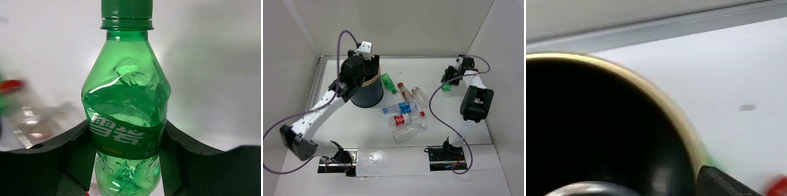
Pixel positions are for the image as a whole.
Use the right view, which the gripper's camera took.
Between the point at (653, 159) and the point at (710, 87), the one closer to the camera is the point at (653, 159).
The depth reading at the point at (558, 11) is 59.8 cm.
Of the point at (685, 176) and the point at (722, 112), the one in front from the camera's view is the point at (685, 176).
